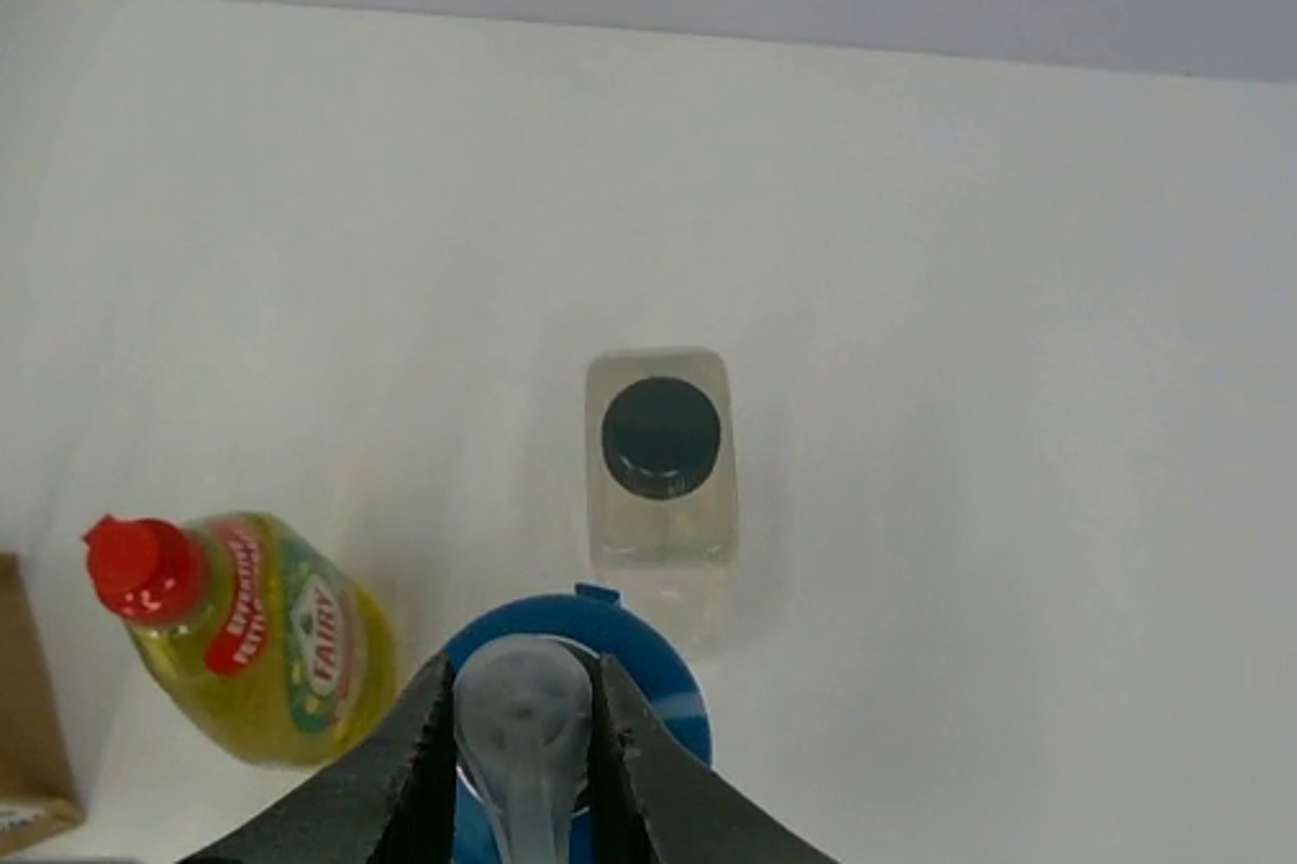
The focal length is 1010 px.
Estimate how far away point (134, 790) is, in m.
0.457
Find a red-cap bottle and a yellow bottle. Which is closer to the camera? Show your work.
Red-cap bottle: pixel (147, 565), depth ~ 27.2 cm
Yellow bottle: pixel (267, 644), depth ~ 32.3 cm
Compare the depths: 27.2 < 32.3
Answer: red-cap bottle
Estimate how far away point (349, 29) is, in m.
0.583
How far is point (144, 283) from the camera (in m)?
0.542
